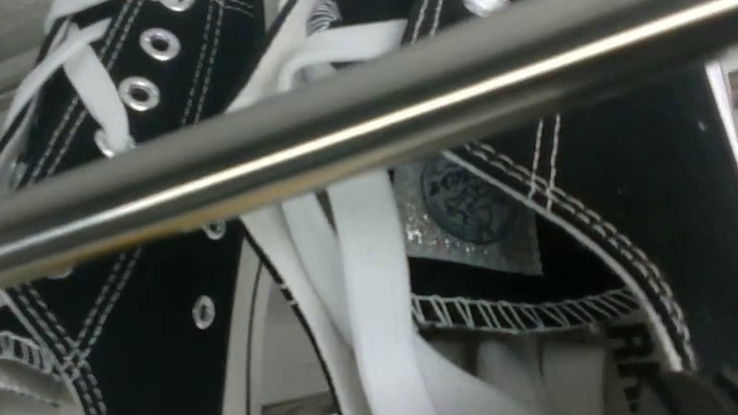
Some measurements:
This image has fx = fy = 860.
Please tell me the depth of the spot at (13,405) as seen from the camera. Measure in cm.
23.1 centimetres
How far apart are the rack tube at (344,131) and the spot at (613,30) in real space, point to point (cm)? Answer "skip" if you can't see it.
2.8 centimetres
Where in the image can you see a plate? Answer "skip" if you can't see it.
skip
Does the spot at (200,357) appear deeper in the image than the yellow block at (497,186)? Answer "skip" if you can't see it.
skip
